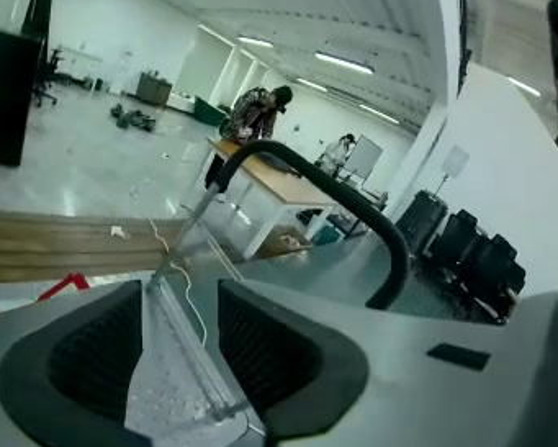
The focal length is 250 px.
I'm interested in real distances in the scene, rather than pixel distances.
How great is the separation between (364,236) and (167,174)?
3045 mm

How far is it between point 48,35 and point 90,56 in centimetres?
110.7

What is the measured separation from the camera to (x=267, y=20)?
3.92 meters

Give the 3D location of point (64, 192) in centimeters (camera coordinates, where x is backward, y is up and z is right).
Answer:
(-143.5, 17.1, -162.9)

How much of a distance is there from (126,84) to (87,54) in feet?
3.75

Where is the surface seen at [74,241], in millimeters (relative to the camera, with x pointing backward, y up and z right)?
(-1128, -168, -1147)

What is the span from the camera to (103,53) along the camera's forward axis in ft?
11.39

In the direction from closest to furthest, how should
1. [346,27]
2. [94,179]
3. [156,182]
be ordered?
1. [94,179]
2. [156,182]
3. [346,27]

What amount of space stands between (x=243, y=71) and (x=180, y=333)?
19.752 feet

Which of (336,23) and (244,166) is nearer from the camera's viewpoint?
(244,166)

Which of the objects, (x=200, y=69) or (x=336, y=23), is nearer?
(x=336, y=23)

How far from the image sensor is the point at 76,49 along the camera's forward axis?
301.8 cm

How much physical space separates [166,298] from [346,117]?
6865 millimetres

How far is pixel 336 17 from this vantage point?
3.01m

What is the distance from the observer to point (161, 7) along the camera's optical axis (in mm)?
3691

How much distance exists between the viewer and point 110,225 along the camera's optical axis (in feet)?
4.67

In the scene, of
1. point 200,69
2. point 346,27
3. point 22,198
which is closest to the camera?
point 22,198

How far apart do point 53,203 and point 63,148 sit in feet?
3.34

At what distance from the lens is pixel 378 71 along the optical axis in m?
4.47

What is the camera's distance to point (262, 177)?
6.304 ft

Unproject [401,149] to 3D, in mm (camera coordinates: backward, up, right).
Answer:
(-6253, 1667, 3134)

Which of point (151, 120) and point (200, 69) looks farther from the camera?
point (200, 69)

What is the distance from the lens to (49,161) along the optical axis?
1540 mm
